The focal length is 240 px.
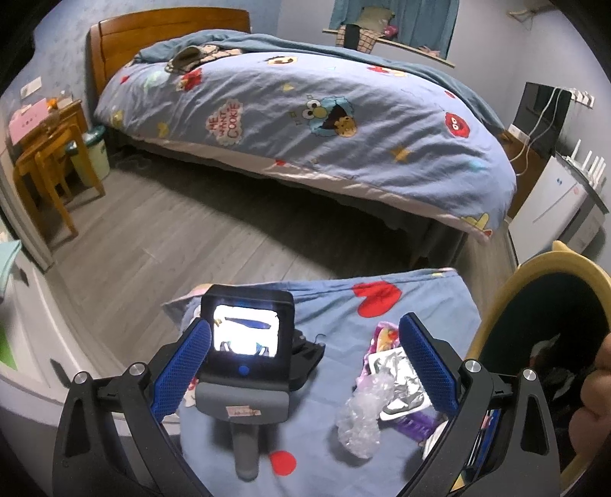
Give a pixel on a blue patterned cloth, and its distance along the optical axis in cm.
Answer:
(324, 306), 34.8 cm

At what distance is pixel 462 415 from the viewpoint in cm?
4.4

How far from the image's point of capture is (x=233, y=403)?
0.17 metres

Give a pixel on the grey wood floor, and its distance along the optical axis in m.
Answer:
[152, 237], 0.699 m

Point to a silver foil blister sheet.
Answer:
[400, 382]

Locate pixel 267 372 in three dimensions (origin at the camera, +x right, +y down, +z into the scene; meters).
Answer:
(-0.035, 0.107, 0.189)

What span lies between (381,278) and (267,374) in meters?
0.28

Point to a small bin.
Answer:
(91, 153)

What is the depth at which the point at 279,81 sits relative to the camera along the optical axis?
0.53m

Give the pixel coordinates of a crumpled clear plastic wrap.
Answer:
(360, 416)

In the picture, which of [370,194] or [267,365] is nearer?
[267,365]

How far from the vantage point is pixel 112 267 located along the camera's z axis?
23.47 inches

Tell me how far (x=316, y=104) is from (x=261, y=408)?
2.061 feet

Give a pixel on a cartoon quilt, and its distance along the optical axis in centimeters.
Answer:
(305, 115), 54.2 centimeters

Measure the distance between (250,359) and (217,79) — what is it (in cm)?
81.8

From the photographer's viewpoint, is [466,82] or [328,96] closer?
[328,96]

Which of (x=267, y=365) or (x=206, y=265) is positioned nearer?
(x=267, y=365)

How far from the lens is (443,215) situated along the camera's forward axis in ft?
1.41

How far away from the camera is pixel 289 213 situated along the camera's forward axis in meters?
0.84

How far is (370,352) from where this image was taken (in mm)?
312

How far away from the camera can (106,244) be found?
0.65 meters

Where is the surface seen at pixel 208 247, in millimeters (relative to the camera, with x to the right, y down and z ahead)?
(-308, -17, 700)

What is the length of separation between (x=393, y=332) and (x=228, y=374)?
250 millimetres
